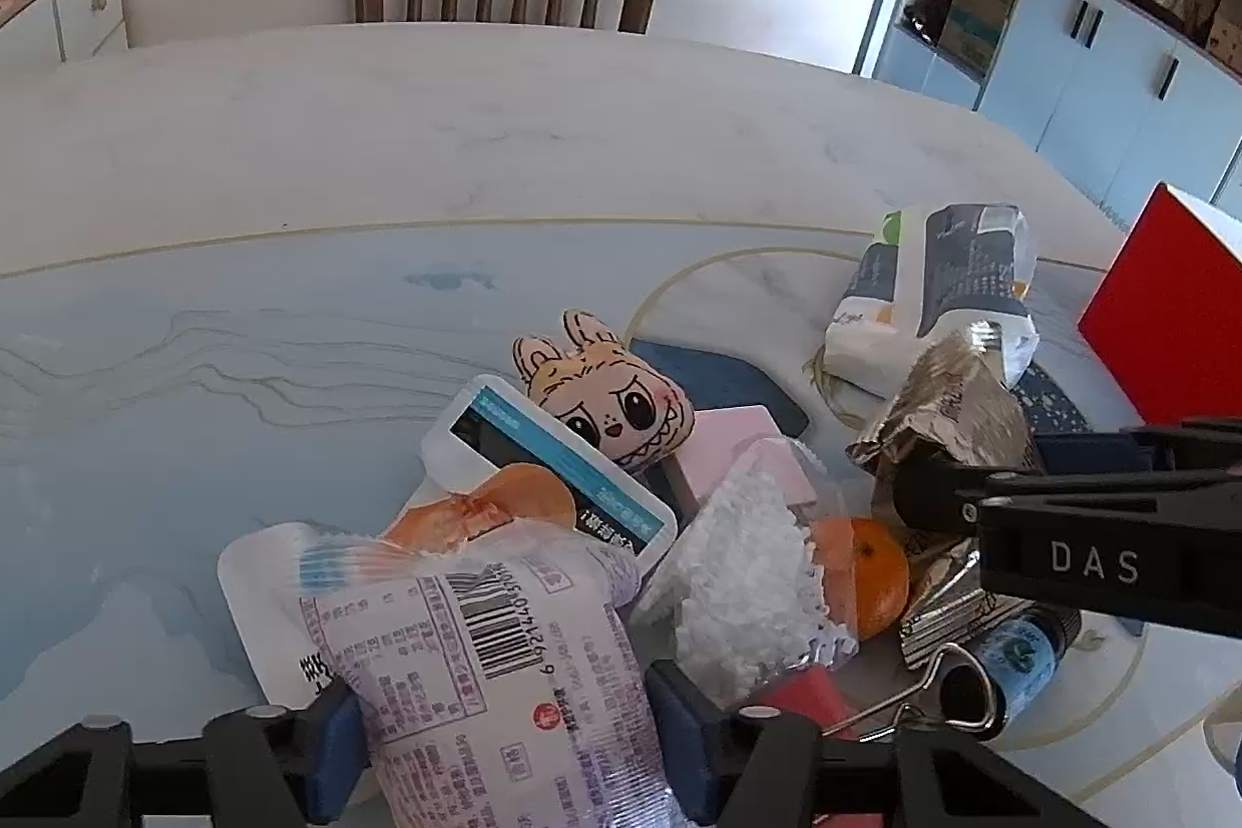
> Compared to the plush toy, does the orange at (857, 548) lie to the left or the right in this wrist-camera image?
Right
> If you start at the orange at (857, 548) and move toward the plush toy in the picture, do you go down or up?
Up
